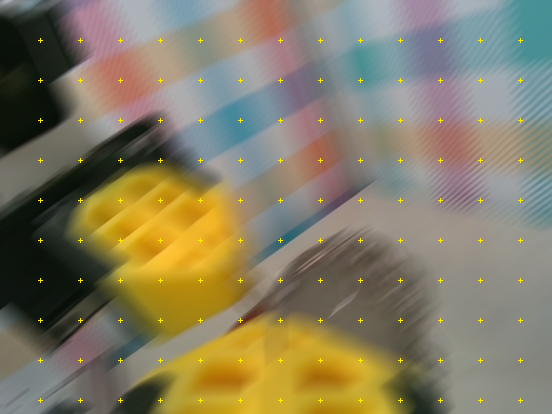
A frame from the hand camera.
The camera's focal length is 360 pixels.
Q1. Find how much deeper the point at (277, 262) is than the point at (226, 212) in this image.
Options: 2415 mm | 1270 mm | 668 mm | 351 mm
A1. 668 mm

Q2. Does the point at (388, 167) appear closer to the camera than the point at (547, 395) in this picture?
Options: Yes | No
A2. No

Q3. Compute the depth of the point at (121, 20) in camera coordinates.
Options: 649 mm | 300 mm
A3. 649 mm

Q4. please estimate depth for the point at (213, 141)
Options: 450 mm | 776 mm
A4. 776 mm

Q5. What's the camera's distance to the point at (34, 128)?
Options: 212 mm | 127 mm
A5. 127 mm

